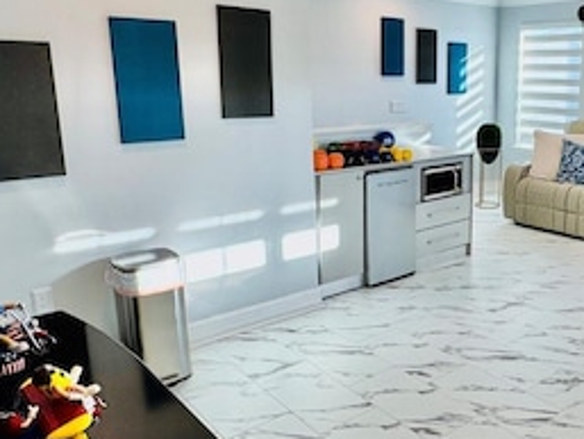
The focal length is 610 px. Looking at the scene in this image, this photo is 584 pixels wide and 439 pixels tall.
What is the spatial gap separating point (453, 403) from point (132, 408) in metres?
1.77

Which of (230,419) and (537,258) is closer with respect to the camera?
(230,419)

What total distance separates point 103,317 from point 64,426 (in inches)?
86.3

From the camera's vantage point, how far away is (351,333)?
366cm

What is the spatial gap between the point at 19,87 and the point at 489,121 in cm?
533

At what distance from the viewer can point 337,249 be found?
164 inches

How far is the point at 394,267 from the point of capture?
444 cm

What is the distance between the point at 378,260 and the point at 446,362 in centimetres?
129

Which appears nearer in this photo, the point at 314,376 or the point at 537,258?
the point at 314,376

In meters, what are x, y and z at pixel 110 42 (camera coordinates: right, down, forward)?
(-0.80, -0.85, 3.17)

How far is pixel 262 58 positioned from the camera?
3554 mm

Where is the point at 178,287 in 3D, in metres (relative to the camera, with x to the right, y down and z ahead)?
(-0.49, 0.32, 3.21)

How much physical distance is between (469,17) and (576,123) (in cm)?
179

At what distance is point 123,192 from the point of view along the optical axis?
131 inches

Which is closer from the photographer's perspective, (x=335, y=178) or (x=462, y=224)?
(x=335, y=178)

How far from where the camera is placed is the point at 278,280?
392cm

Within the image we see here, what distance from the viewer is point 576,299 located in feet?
12.6

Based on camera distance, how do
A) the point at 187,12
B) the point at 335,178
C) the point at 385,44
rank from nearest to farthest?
the point at 187,12 < the point at 335,178 < the point at 385,44

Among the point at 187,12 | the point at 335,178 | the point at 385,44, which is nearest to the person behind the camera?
the point at 187,12

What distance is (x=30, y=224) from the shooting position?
124 inches

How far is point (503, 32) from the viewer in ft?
22.3

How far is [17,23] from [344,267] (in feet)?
7.50

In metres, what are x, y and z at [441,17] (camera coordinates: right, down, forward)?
(1.62, -2.17, 6.27)
